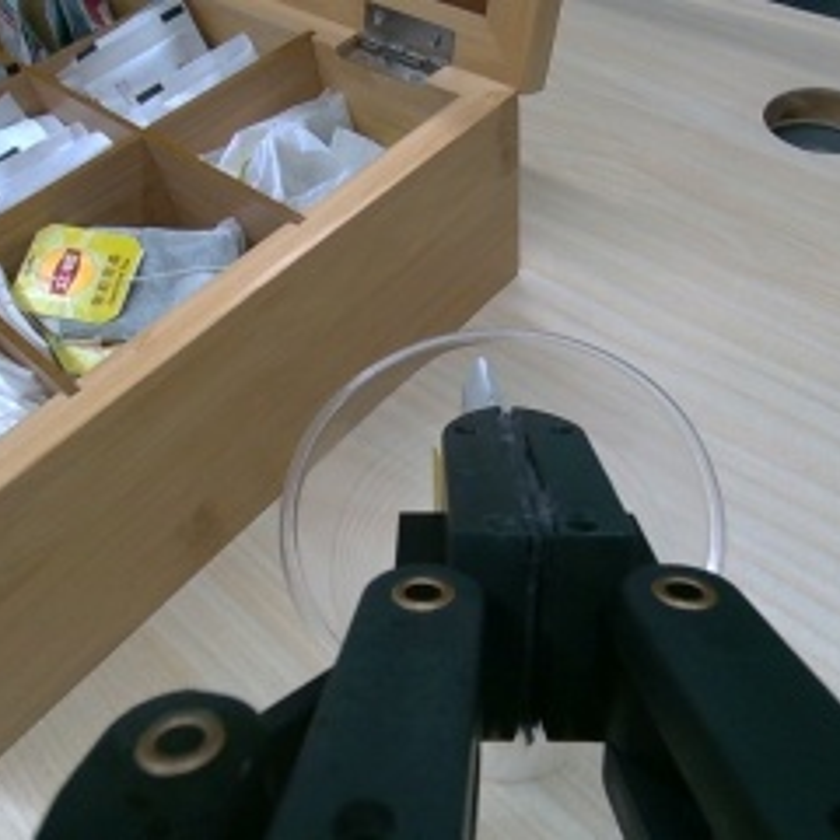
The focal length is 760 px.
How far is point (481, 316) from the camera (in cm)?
27.4
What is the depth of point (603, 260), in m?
0.287
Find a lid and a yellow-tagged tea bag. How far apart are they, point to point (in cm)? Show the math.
Lid: pixel (488, 36), depth ≈ 22.6 cm
Yellow-tagged tea bag: pixel (71, 285), depth ≈ 20.9 cm
Offset across the image ≈ 13.9 cm
Depth offset = 22.6 − 20.9 = 1.7 cm
Distance = √(offset across the image² + depth offset²) = √(13.9² + 1.7²) = 14.0 cm
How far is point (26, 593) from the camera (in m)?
0.174
